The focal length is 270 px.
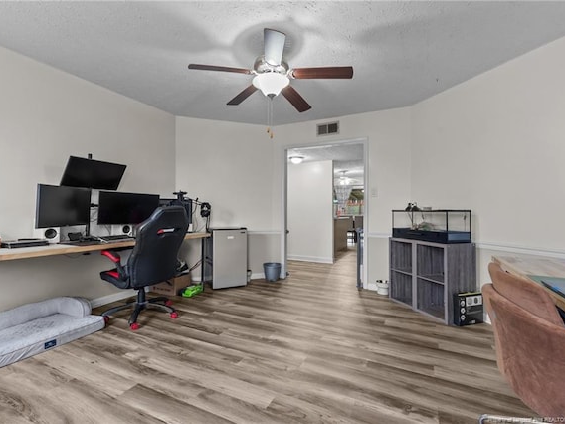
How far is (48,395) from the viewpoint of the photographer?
1613 mm

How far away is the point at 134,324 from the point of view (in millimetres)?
2510

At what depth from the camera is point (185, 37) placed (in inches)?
88.3

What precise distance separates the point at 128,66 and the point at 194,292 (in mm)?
2770

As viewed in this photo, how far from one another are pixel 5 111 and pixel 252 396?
10.6ft

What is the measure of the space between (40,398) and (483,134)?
14.1 ft

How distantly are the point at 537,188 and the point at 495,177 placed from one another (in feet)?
1.25

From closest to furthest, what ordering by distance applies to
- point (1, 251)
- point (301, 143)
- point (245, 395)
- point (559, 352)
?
point (559, 352), point (245, 395), point (1, 251), point (301, 143)

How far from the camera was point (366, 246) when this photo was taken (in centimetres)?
403

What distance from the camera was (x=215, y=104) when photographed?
3648mm

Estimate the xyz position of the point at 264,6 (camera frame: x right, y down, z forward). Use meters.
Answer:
(-0.13, -1.46, 1.89)

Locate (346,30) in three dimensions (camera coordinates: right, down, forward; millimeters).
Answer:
(516, -1466, 2168)

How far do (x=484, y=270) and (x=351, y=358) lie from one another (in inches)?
74.1

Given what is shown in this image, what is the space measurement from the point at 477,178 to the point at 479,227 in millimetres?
528

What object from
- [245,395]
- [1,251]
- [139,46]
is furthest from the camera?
[139,46]

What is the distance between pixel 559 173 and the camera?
228 centimetres

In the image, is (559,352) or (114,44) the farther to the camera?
(114,44)

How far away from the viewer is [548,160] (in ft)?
7.72

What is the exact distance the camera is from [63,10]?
6.33 ft

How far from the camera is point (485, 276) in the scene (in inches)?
113

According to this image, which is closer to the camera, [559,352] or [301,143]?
[559,352]

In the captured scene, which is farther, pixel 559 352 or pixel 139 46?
pixel 139 46

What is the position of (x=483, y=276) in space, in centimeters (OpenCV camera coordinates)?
(214, 68, 288)
